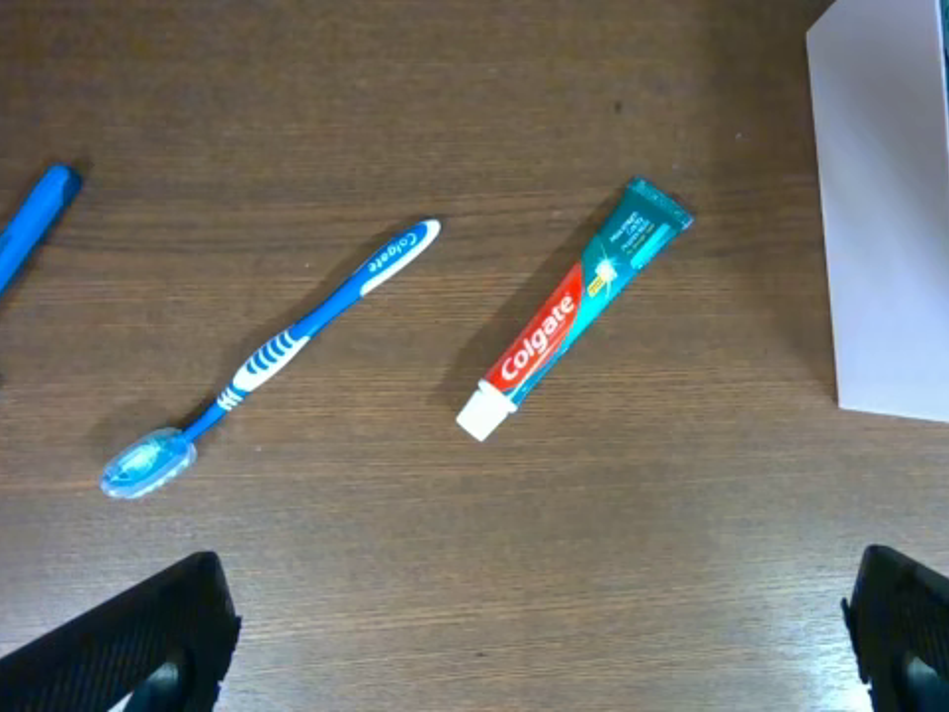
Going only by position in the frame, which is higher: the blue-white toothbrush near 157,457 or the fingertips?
The blue-white toothbrush near 157,457
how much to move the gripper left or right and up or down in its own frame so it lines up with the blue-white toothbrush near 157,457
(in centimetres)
17.2 centimetres left, 9.2 centimetres down
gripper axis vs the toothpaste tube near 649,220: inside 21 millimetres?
No
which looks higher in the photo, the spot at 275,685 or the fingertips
The fingertips
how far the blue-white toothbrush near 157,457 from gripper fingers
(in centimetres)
25.3 centimetres
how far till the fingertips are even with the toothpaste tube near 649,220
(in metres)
0.230 metres
